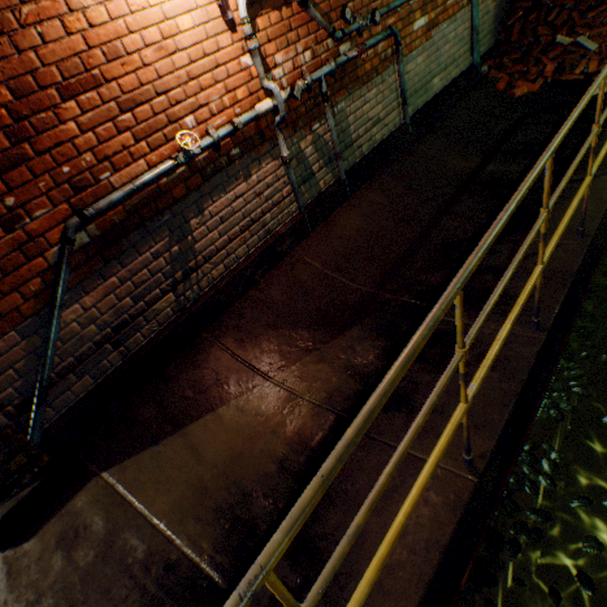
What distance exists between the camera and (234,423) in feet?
9.59

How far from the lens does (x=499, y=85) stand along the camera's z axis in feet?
21.8

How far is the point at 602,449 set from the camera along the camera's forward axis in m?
6.81

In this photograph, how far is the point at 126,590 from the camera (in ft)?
7.13

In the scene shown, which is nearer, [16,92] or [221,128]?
[16,92]

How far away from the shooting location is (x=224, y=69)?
332 cm

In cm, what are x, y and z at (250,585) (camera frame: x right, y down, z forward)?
(-13, 70, 97)

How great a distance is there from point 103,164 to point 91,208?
32 cm

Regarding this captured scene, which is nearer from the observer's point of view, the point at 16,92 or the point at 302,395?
the point at 16,92

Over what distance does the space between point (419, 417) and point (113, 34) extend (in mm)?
2851

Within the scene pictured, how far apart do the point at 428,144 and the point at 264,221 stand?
2.78 metres

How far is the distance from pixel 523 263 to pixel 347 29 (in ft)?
9.08

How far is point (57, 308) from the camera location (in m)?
2.51

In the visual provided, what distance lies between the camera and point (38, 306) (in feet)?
8.24

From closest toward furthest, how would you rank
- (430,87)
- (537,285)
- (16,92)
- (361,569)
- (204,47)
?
(361,569) → (16,92) → (537,285) → (204,47) → (430,87)

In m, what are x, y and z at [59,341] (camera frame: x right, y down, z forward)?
(-1.61, 0.25, 2.64)

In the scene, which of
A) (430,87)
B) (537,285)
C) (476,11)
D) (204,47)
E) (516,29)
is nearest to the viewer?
(537,285)

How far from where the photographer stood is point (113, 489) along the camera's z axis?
2.58 metres

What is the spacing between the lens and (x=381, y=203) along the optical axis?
15.4ft

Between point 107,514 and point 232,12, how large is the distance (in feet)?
12.1

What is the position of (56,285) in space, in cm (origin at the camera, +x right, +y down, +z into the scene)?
(-153, -11, 250)

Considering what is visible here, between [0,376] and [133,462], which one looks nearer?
[0,376]

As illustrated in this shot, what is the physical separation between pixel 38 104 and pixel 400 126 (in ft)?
13.8
